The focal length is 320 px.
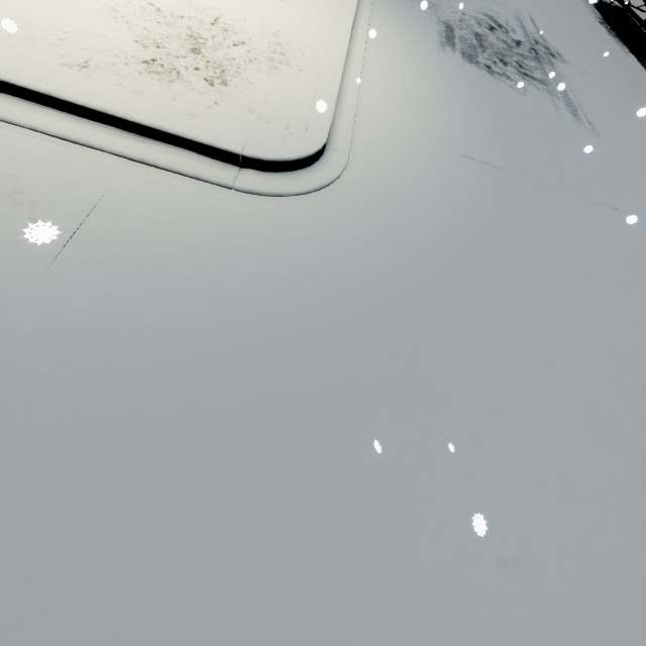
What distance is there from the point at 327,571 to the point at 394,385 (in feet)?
5.70

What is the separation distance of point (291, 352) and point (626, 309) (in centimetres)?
549

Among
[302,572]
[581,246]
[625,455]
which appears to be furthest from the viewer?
[581,246]

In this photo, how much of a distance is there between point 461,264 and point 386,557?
3.72m

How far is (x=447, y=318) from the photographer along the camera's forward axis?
408 cm

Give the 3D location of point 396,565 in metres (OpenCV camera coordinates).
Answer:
(0.61, 2.01, 2.67)

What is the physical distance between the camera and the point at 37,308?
2.92 meters

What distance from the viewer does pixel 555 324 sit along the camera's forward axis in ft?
14.9

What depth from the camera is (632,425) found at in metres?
4.03

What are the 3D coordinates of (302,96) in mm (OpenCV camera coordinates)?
(-336, -3683, 5250)

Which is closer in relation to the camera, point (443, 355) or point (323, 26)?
point (443, 355)

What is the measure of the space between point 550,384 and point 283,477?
3460 millimetres

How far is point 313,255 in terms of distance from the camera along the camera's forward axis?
159 inches

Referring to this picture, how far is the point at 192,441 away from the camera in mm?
2717

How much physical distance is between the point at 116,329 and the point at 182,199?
6.06 feet

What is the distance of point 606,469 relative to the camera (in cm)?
362

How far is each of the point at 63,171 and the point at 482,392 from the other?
543cm

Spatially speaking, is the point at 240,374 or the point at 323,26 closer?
the point at 240,374

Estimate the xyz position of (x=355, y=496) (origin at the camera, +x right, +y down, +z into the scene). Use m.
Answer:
(0.29, 1.53, 2.85)

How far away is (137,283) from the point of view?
129 inches

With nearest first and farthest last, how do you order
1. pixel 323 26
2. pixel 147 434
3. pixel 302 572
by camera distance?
pixel 302 572 → pixel 147 434 → pixel 323 26

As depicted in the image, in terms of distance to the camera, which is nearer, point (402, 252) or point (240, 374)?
point (240, 374)

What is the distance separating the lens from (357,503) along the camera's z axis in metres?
2.82
